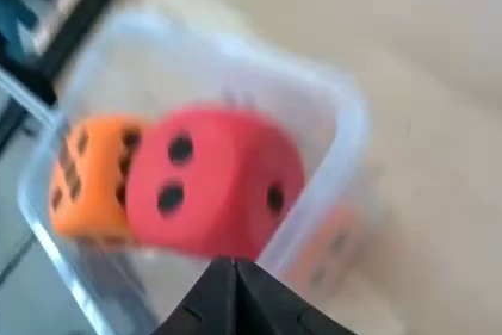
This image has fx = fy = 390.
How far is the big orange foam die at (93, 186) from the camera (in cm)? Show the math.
Actual size: about 8.4 cm
Endpoints: (87, 242), (102, 115)
Apparent size = sqrt((102 - 87)^2 + (242 - 115)^2) = 128 px
Distance = focal length * actual size / apparent size = 390 * 8.4 / 128 = 25.6 cm
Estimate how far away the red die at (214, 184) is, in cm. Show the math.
Actual size: about 7.5 cm
Endpoints: (206, 256), (224, 108)
Apparent size = sqrt((224 - 206)^2 + (256 - 108)^2) = 149 px
Distance = focal length * actual size / apparent size = 390 * 7.5 / 149 = 19.6 cm
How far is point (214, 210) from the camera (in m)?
0.19
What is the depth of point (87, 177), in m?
0.24
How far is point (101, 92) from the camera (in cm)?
58.6
